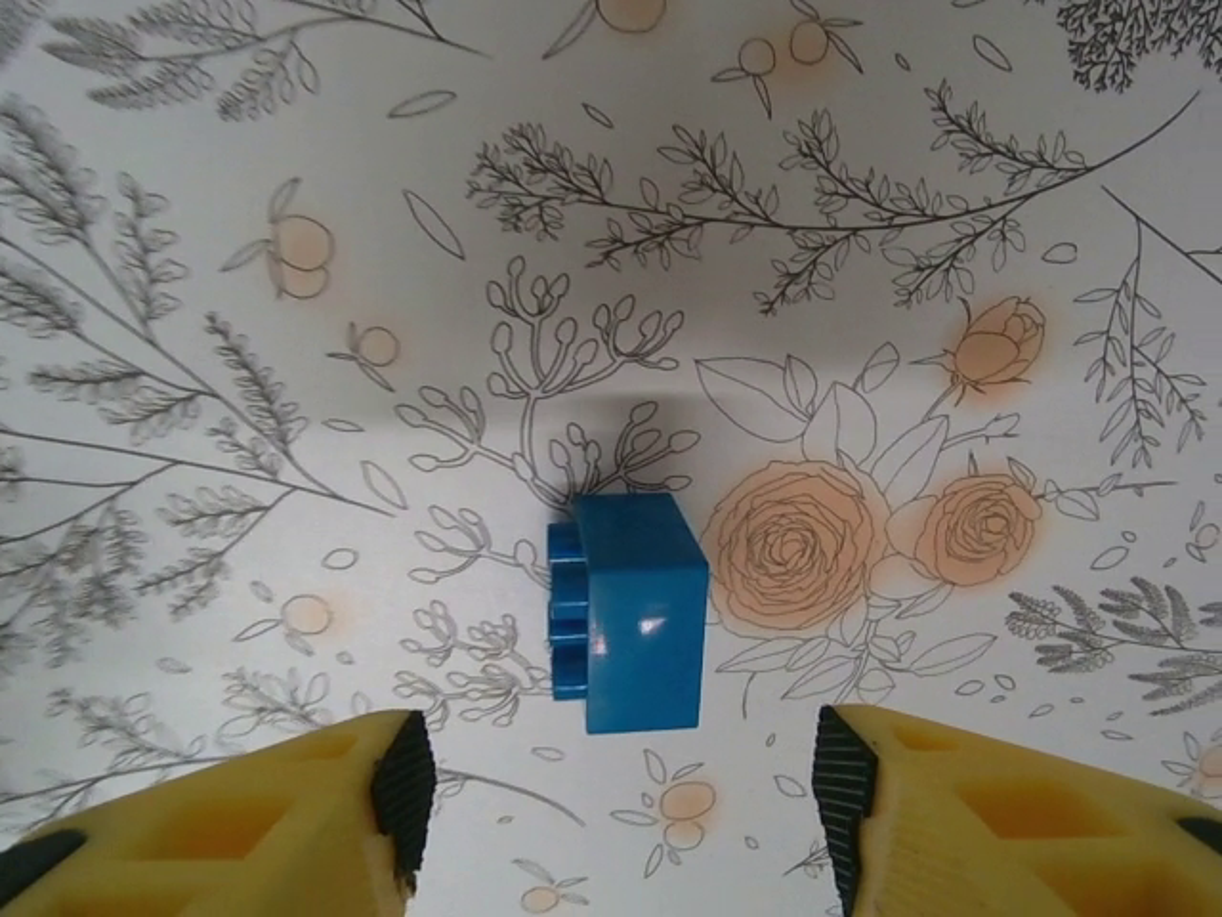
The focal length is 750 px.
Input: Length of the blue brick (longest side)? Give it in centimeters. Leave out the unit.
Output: 4.2
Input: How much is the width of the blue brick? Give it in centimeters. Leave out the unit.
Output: 2.6
